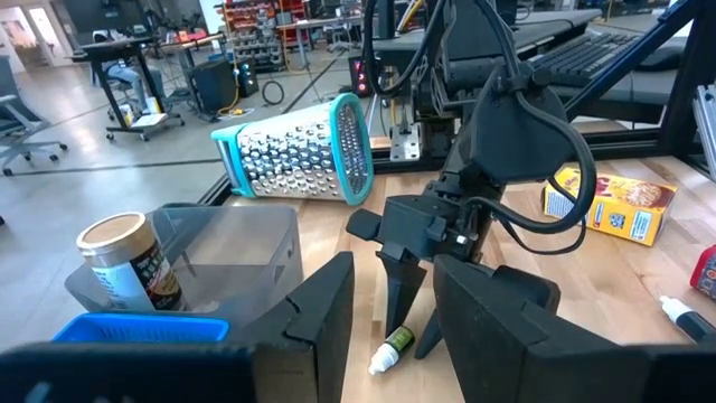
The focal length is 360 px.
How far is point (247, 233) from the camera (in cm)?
42.7
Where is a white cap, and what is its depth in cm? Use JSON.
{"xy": [384, 359], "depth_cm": 29.8}
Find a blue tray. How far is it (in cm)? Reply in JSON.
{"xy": [118, 328], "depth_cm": 31.6}
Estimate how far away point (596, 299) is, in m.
0.342
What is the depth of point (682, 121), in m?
0.535
